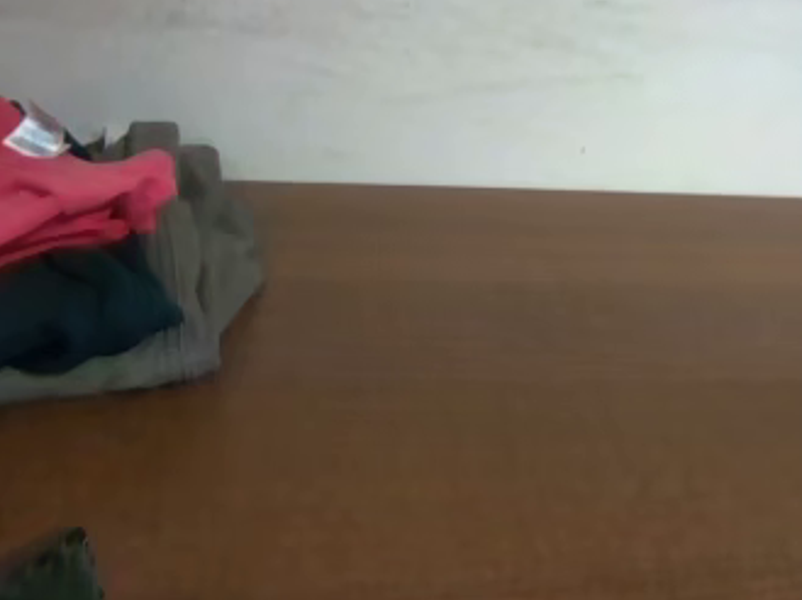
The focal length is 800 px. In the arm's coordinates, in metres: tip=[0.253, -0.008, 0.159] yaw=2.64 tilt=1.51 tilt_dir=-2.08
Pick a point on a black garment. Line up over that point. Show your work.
Black garment: at (74, 306)
Spot straight below the gripper: below the image
Offset right in the image ~ -0.177 m
Offset up in the image ~ 0.235 m
Image right, in the arm's axes = (cos(yaw), sin(yaw)) = (cos(2.64), sin(2.64)) = (-0.877, 0.481)
Image up, in the arm's axes = (-sin(yaw), cos(yaw)) = (-0.481, -0.877)
Move = offset right * image right + offset up * image up = -0.177 * (-0.877, 0.481) + 0.235 * (-0.481, -0.877) = (0.042, -0.291) m
Target = tip + move = (0.253, -0.008) + (0.042, -0.291) = (0.295, -0.299) m
Length of the move = sqrt(0.042**2 + (-0.291)**2) = 0.294 m
Already lined up (within 0.02 m)? 0.294 >= 0.02, so no
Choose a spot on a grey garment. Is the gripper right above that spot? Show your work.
Grey garment: at (203, 250)
Spot straight below the gripper: below the image
Offset right in the image ~ -0.153 m
Offset up in the image ~ 0.338 m
Image right, in the arm's axes = (cos(yaw), sin(yaw)) = (cos(2.64), sin(2.64)) = (-0.877, 0.481)
Image up, in the arm's axes = (-sin(yaw), cos(yaw)) = (-0.481, -0.877)
Move = offset right * image right + offset up * image up = -0.153 * (-0.877, 0.481) + 0.338 * (-0.481, -0.877) = (-0.028, -0.370) m
Target = tip + move = (0.253, -0.008) + (-0.028, -0.370) = (0.225, -0.378) m
Length of the move = sqrt((-0.028)**2 + (-0.370)**2) = 0.371 m
Lined up (within 0.02 m)? 0.371 >= 0.02, so no
